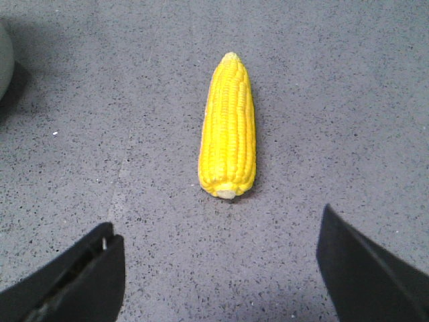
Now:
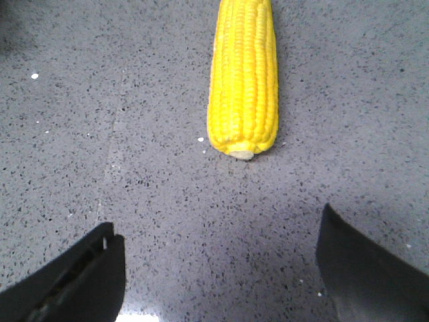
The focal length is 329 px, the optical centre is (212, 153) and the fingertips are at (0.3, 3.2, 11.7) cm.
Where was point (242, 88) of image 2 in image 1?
[226, 140]
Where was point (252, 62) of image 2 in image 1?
[234, 122]
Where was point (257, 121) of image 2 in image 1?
[238, 165]
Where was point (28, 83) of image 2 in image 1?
[49, 138]
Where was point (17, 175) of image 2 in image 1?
[32, 212]
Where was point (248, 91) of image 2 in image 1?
[231, 143]
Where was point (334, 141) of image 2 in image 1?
[303, 188]
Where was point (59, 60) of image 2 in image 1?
[77, 121]
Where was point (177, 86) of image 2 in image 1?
[174, 143]
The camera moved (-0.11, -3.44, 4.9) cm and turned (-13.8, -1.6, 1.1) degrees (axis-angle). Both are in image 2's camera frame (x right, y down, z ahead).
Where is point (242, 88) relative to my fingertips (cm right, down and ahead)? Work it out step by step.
Same point in image 1: (226, 140)
Lens distortion: small
With the camera's turn undone = (226, 140) rotated by (13.8, 1.6, -1.1) degrees = (235, 58)
Parallax in y = 58 − 88 = -30 px
Pixels from centre = 58 − 153 = -95 px
Depth = (focal length × move down − pixels from centre × move ahead) / parallax = (329 × (-3.44) − (-95) × 4.9) / (-30) = (-1131.76 − (-465.5)) / (-30) = -666.26 / (-30) = 22.2 cm
Right of the camera = (x − centre x) × depth / focal length = (242 − 212) × 22.2 / 329 = 2.0 cm
Down from the camera = (y − centre y) × depth / focal length = (88 − 153) × 22.2 / 329 = -4.4 cm
From the fingertips = (right, down, depth) − fingertips = (2.0, -4.4, 22.2) − (0.3, 3.2, 11.7) = (1.7, -7.6, 10.5) cm
Between the fingers? no
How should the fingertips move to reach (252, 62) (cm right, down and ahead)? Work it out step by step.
Same point in image 1: (234, 122)
Lens distortion: small
With the camera's turn undone = (234, 122) rotated by (13.8, 1.6, -1.1) degrees = (243, 38)
Parallax in y = 38 − 62 = -24 px
Pixels from centre = 38 − 153 = -115 px
Depth = (focal length × move down − pixels from centre × move ahead) / parallax = (329 × (-3.44) − (-115) × 4.9) / (-24) = (-1131.76 − (-563.5)) / (-24) = -568.26 / (-24) = 23.7 cm
Right of the camera = (x − centre x) × depth / focal length = (252 − 212) × 23.7 / 329 = 2.9 cm
Down from the camera = (y − centre y) × depth / focal length = (62 − 153) × 23.7 / 329 = -6.6 cm
From the fingertips = (right, down, depth) − fingertips = (2.9, -6.6, 23.7) − (0.3, 3.2, 11.7) = (2.6, -9.8, 12.0) cm
Between the fingers? no
